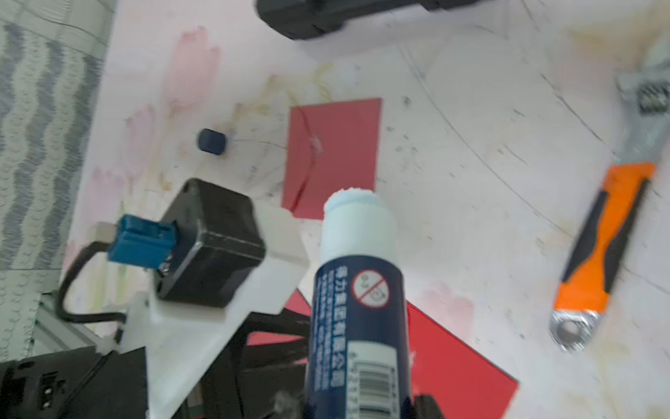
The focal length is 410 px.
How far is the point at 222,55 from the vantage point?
0.516 metres

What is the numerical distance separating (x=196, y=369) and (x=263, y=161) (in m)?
0.314

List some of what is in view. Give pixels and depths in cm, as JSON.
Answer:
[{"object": "dark cap", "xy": [212, 142], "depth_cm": 48.1}, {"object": "glue stick", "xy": [357, 285], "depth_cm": 9.8}]

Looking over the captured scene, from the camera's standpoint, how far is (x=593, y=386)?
0.261 m

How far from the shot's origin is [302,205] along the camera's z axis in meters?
0.415

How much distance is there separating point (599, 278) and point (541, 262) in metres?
0.038

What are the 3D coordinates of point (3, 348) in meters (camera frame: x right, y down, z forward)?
(-0.536, 0.209, 0.701)

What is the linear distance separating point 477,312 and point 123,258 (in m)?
0.251

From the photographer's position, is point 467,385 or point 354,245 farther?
point 467,385

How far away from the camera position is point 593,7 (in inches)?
10.93

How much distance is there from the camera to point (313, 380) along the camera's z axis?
0.299ft

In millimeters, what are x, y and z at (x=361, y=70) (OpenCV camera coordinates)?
(27, -127, 390)

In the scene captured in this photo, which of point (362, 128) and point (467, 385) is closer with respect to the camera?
point (467, 385)

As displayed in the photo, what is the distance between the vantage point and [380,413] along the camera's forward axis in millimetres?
83

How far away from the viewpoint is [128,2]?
675 millimetres

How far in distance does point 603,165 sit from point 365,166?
18.8 centimetres

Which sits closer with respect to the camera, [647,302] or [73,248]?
[647,302]

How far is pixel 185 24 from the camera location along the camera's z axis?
571 mm
